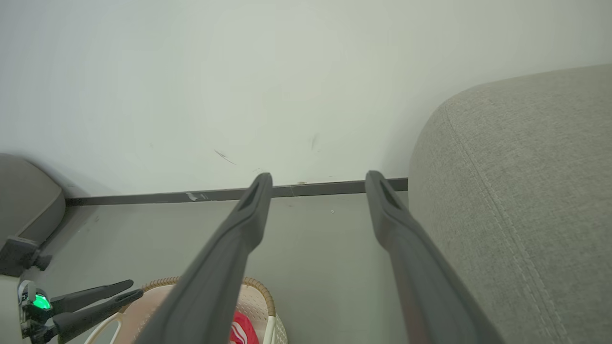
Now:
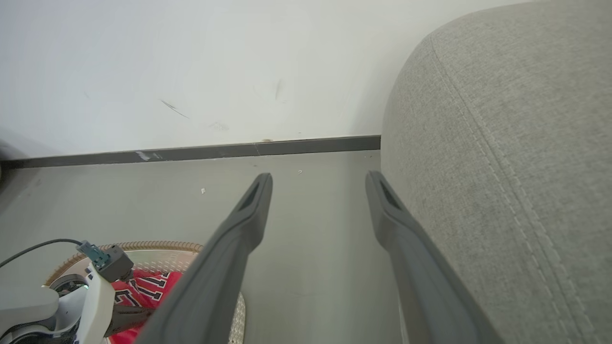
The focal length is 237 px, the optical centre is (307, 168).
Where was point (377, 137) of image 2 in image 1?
[405, 180]
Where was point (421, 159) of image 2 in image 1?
[444, 208]
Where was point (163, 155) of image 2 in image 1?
[208, 196]
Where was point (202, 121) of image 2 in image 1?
[247, 167]
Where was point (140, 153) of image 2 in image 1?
[189, 194]
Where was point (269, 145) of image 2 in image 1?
[304, 187]
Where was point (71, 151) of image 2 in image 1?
[128, 191]
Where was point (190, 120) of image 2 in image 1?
[236, 166]
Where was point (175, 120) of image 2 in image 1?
[223, 166]
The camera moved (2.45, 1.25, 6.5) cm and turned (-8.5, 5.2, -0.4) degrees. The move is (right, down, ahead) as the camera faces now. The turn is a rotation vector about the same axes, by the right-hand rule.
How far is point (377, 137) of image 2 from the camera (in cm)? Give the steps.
Match in image 1: (405, 180)
Lens distortion: small
Corrected for the turn = (405, 180) rotated by (8.5, -5.2, 0.4) degrees = (381, 146)
Parallax in y = 146 − 137 = 9 px, too small to triangulate
Estimated depth ≈ 55.4 cm
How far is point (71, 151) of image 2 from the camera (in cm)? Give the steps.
Match in image 1: (128, 191)
Lens distortion: too large to triangulate
Estimated depth ≈ 71.9 cm
